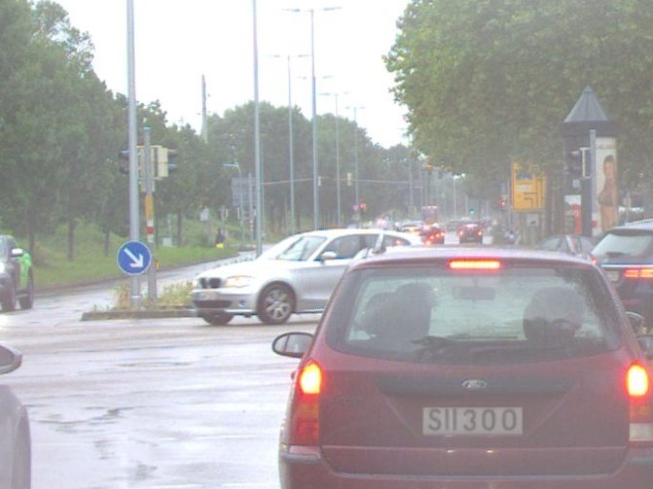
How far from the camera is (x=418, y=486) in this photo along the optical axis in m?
13.7

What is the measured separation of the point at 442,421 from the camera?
541 inches

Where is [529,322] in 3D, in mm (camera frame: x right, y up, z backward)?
(864, -328, -14181)

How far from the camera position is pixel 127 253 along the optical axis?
58.8 m

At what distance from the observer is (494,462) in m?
13.7

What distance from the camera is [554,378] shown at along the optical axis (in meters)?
13.7

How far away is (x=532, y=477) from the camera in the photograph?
13739 mm

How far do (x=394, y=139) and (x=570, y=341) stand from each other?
117cm

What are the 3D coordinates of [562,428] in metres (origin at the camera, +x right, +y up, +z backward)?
(0.97, -0.75, -13.63)

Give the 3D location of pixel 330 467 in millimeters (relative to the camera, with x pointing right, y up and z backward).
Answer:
(18, -918, -13799)

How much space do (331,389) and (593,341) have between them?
4.65ft

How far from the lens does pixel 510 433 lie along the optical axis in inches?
540

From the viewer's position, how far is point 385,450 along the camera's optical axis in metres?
13.8

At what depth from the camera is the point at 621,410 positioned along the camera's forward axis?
13722 millimetres

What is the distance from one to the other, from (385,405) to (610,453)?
0.96m
